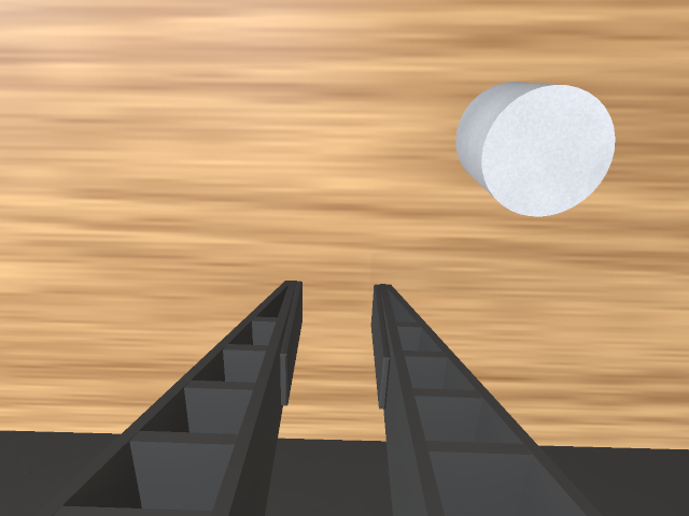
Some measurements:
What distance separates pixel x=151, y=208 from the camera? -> Somewhere near 6.2 in.
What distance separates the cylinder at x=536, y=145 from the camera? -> Somewhere near 4.5 in.
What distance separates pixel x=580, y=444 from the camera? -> Somewhere near 7.6 in.
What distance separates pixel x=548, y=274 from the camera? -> Somewhere near 6.5 in.
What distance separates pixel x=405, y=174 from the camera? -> Somewhere near 6.0 in.
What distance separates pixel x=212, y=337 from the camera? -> Somewhere near 7.0 in.
